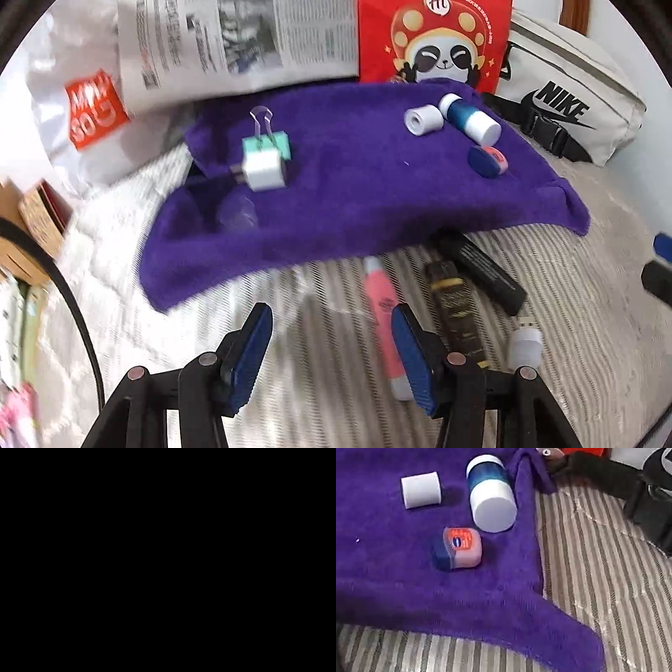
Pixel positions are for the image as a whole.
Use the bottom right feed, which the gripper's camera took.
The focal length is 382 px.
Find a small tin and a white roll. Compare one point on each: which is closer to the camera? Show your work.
Small tin: pixel (458, 546), depth ≈ 26.8 cm
White roll: pixel (421, 489), depth ≈ 31.7 cm
Comparison: 26.8 < 31.7
Closer to the camera: small tin
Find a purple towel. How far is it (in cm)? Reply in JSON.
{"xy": [364, 549], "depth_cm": 29.8}
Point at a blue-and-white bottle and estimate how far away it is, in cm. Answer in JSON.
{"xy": [491, 494], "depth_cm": 28.6}
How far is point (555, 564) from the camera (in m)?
0.289
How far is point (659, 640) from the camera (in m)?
0.238
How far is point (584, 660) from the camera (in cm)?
21.1
